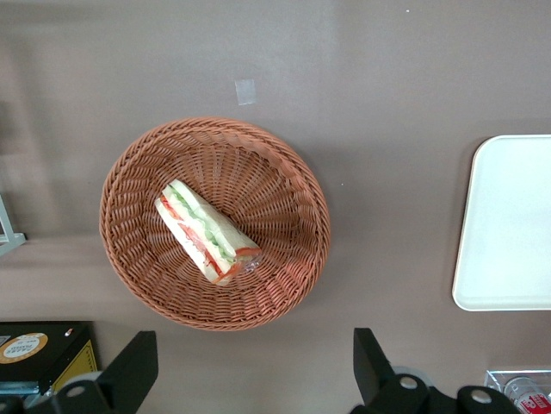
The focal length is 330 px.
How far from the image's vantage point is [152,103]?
43.5 centimetres

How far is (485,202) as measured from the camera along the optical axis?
1.525ft

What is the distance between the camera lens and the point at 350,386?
0.573 m

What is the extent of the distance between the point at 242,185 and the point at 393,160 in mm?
207

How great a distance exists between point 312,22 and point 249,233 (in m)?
0.281

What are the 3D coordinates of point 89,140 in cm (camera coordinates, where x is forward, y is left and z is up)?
(45.1, 25.7, 9.7)

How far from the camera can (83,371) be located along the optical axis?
51.2 centimetres

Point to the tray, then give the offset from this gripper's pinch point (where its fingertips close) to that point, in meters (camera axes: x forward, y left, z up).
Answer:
(482,259), offset (0.328, -0.315, -0.017)

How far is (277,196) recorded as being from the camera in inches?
17.92

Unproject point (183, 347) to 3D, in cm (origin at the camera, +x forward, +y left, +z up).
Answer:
(55.3, 15.7, -22.5)

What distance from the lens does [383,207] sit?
47.3cm

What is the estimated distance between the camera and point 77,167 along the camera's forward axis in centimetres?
46.3

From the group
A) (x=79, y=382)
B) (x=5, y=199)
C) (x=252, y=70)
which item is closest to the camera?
(x=79, y=382)

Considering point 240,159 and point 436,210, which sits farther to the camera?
point 436,210

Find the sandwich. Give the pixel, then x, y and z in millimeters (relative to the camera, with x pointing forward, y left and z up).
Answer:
[208,231], at (386, 80, -23)

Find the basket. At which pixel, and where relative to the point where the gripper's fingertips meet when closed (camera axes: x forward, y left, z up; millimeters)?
(138, 267), offset (302, 184, -26)

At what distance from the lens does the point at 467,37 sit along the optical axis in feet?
1.330

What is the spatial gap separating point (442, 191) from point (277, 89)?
10.43 inches

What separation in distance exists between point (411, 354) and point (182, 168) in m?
0.468

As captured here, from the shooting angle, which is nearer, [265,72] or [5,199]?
[265,72]
